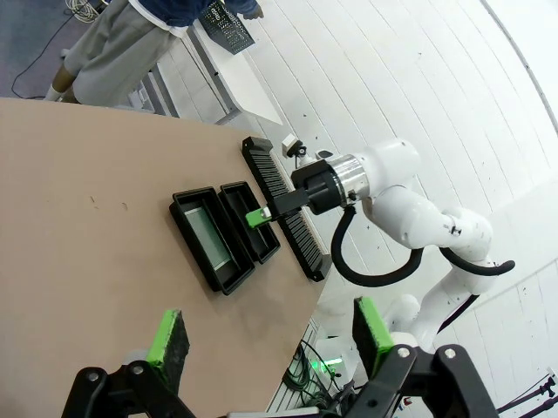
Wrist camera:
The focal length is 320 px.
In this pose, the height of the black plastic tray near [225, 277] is 0.026 m.
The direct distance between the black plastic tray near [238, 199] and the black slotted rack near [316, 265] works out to 0.351 m.
